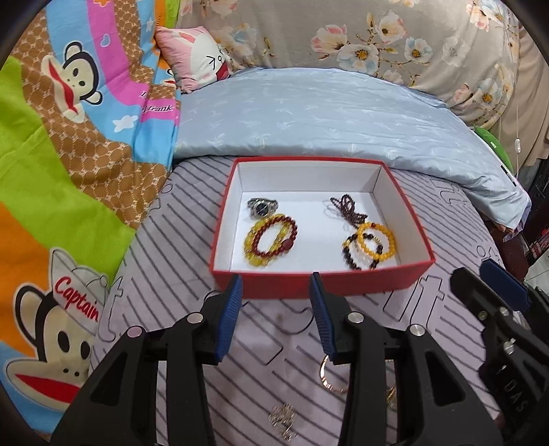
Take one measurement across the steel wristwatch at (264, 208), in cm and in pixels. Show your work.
True size ≈ 4.2 cm
Endpoints: (248, 208), (277, 208)
Size in pixels = 277 − 248 = 29 px
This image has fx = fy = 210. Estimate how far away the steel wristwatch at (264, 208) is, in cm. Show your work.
Distance = focal length × true size / size in pixels = 210 × 4.2 / 29 = 30.4 cm
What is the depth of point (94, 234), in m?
0.222
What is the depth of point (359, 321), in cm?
7.1
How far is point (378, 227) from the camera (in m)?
0.278
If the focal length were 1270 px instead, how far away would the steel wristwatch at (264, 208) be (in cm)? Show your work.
Distance = focal length × true size / size in pixels = 1270 × 4.2 / 29 = 183.9 cm
